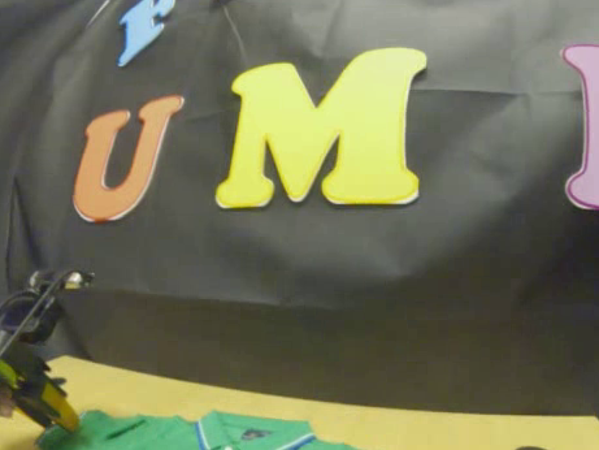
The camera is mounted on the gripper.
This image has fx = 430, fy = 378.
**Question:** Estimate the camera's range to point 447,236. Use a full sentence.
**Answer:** The camera's distance to point 447,236 comes out to 556mm.

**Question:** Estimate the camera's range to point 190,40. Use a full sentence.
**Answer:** The camera's distance to point 190,40 comes out to 868mm.

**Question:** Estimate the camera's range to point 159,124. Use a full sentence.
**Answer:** The camera's distance to point 159,124 comes out to 830mm.

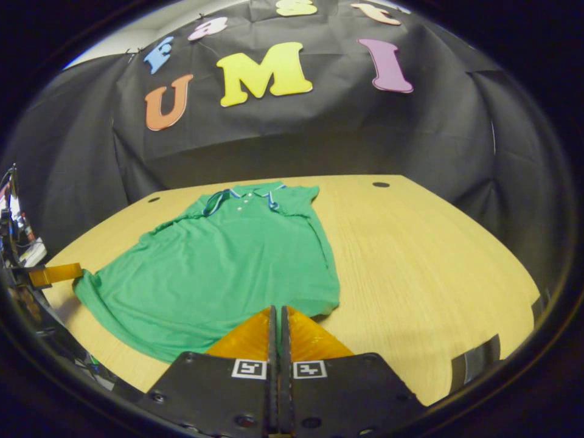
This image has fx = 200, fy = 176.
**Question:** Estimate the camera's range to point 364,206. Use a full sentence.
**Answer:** The camera's distance to point 364,206 comes out to 426mm.

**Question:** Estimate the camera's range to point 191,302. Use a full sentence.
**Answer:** The camera's distance to point 191,302 comes out to 200mm.

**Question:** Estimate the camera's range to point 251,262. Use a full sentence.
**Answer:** The camera's distance to point 251,262 comes out to 273mm.

